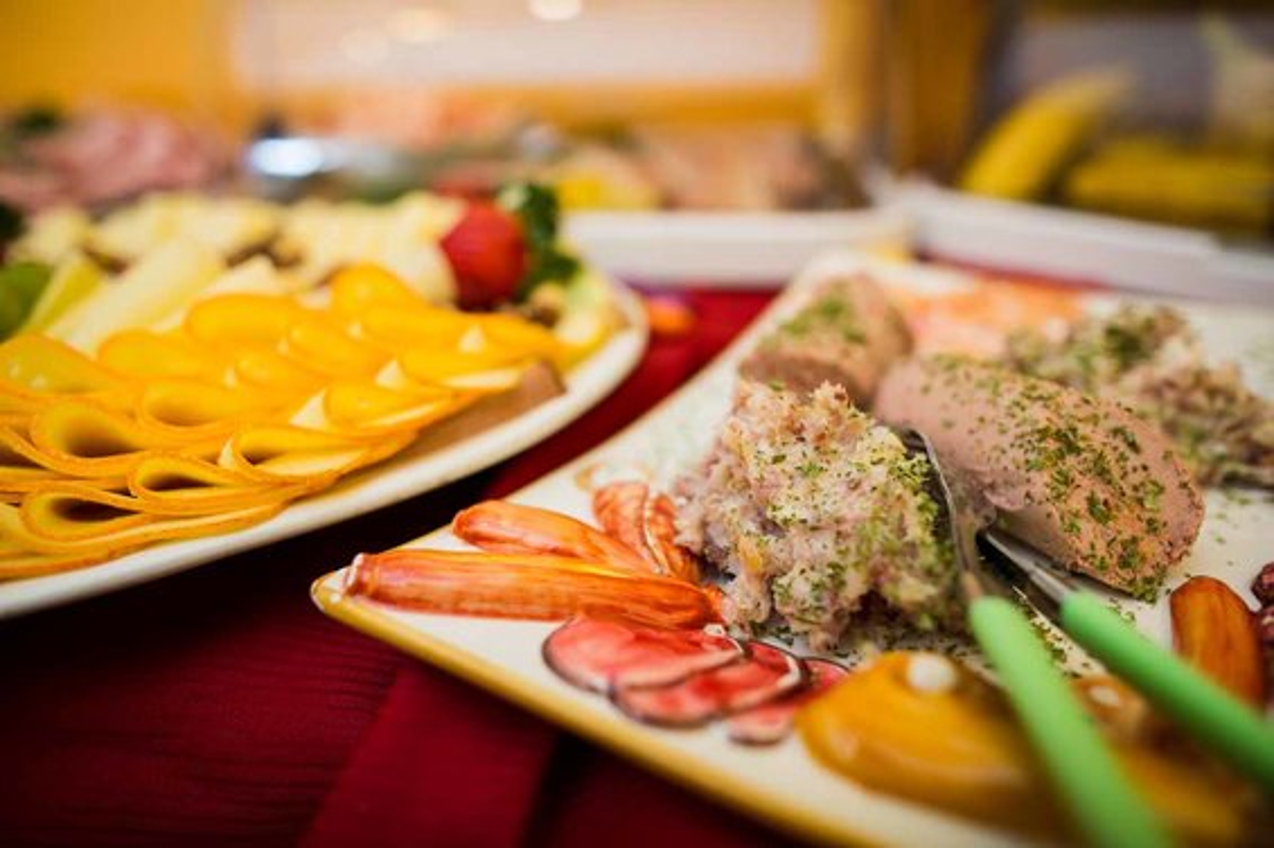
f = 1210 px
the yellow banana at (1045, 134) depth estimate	71 cm
